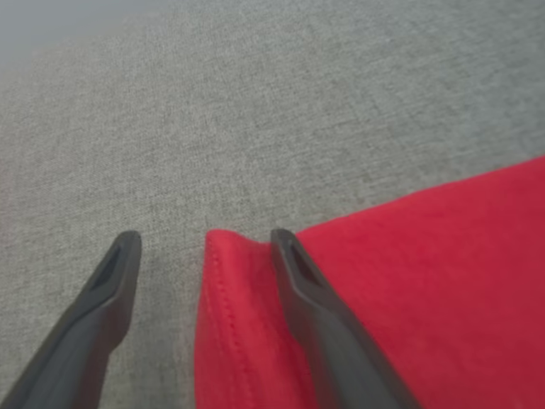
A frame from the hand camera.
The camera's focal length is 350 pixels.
I need to know: is the spot at pixel (239, 356) nearer the camera than the spot at pixel (445, 203) is?
yes
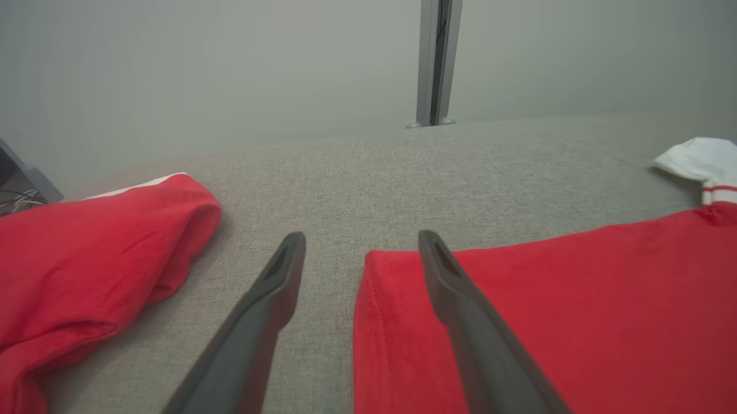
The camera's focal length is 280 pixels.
I need to know: is the jersey at (576, 299) nearer the camera than the spot at pixel (559, 65) is?
yes
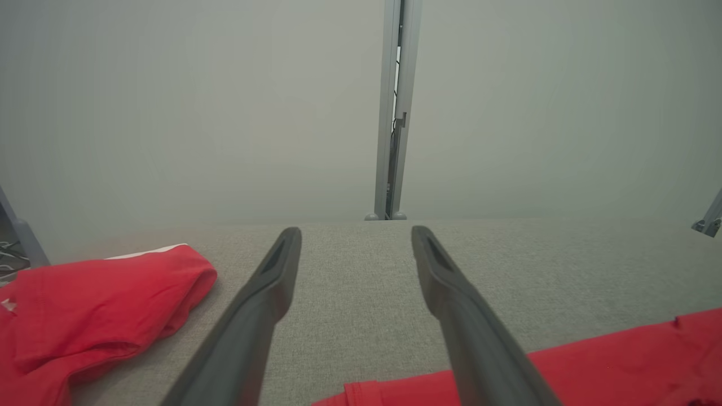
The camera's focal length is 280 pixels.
I need to know: is the spot at pixel (320, 154) nearer the camera than the red garment at (101, 304) is?
no
